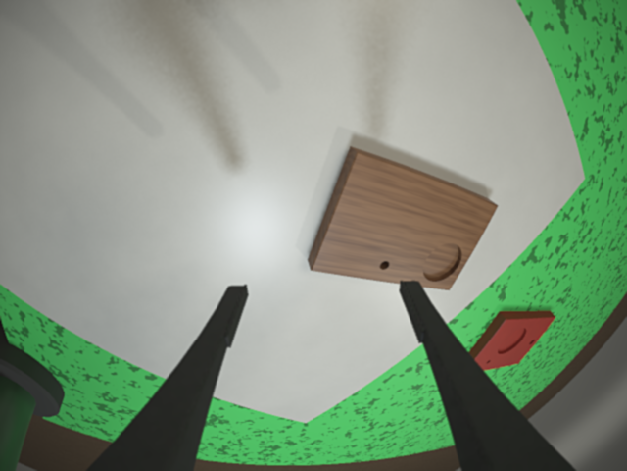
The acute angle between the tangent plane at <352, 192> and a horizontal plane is 0°.
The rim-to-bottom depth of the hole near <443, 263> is 0.4 centimetres.
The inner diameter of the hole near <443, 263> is 2.6 centimetres.
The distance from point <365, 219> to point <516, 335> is 22.2 centimetres.
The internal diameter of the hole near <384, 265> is 0.5 centimetres.
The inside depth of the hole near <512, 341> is 0.4 centimetres.
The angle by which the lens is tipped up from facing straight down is 32°.
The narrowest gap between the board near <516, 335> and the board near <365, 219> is 8.8 centimetres.
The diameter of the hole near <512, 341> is 3.5 centimetres.
